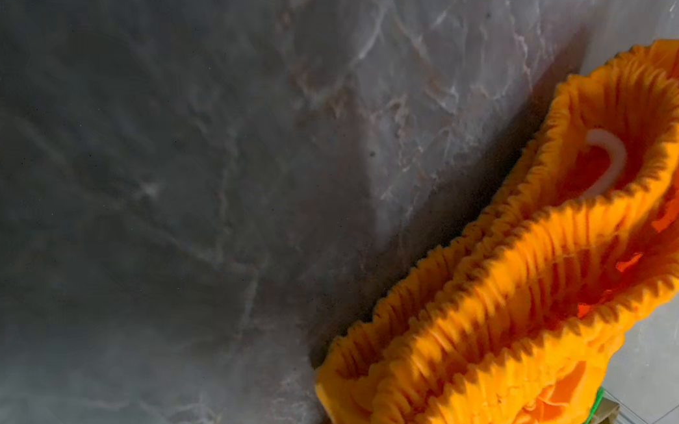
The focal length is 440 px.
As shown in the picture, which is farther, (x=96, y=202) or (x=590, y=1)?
(x=590, y=1)

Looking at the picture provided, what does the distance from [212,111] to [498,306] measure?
0.08m

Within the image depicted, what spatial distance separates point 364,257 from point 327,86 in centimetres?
4.3

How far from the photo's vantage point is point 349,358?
10.8cm

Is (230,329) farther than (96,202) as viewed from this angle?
Yes

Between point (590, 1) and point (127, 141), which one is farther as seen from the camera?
point (590, 1)

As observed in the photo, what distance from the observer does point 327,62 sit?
6.5 cm

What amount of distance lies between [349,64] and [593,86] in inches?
3.63

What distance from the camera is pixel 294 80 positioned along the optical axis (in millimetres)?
63

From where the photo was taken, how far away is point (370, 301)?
114 millimetres

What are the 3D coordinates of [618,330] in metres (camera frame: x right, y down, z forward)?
(0.069, 0.028, 0.098)

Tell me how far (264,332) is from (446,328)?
1.60 inches

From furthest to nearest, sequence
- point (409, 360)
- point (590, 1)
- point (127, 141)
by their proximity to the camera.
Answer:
point (590, 1) → point (409, 360) → point (127, 141)

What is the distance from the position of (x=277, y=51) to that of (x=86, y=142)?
24mm

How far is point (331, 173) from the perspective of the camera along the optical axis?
7.8cm

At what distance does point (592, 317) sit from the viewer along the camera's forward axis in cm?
9.9

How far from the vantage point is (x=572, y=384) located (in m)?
0.12

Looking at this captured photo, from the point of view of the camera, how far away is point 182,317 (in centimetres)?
7.1

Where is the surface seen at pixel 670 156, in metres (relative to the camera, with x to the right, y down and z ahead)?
(0.084, -0.013, 0.100)

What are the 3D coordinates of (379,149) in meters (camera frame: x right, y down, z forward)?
(0.008, -0.011, 0.083)

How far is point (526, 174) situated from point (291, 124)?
0.269ft

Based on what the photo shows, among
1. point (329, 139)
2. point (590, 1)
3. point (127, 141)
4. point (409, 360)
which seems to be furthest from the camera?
point (590, 1)

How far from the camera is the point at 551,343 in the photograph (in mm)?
99
